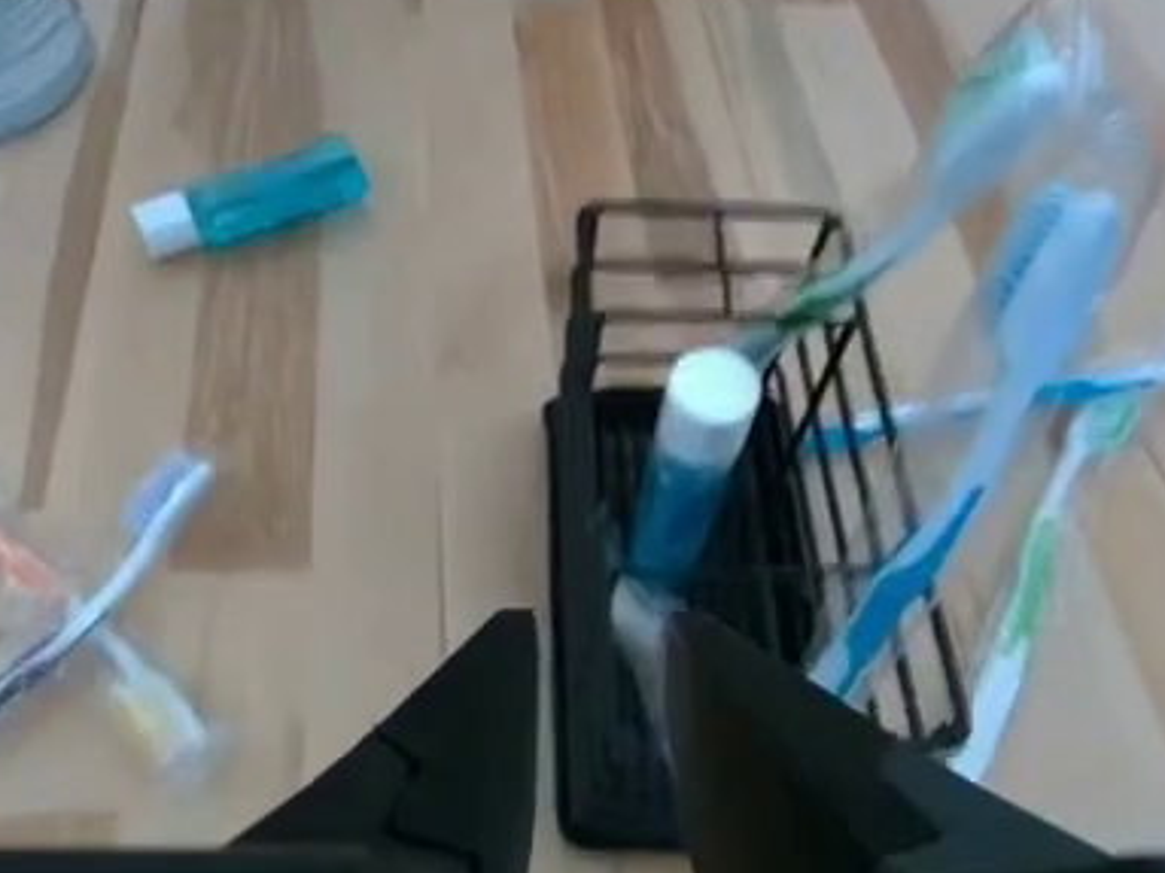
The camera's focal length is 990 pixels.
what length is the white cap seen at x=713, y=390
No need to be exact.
approximately 3 cm
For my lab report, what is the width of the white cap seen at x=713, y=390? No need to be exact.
approximately 2 cm
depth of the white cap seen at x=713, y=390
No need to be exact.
approximately 24 cm
